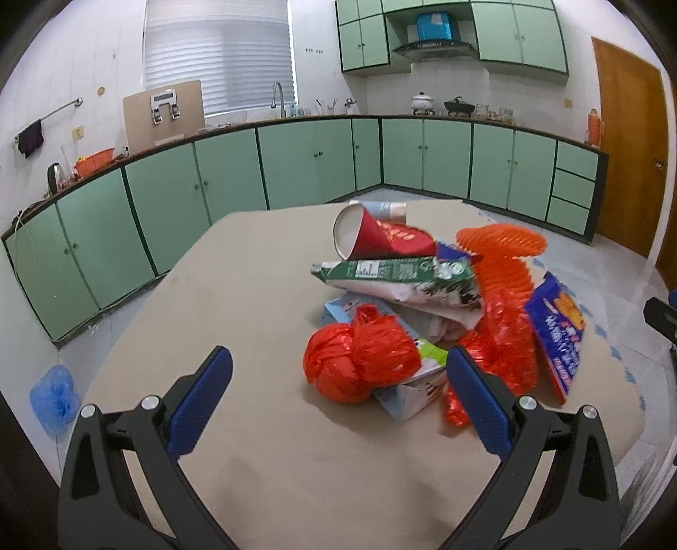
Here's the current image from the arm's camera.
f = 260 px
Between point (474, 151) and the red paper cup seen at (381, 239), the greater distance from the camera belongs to point (474, 151).
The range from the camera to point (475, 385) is 8.1cm.
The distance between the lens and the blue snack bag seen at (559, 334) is 15.7cm.
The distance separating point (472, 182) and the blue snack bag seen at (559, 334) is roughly 220.0cm.
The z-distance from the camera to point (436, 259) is 18.6cm.
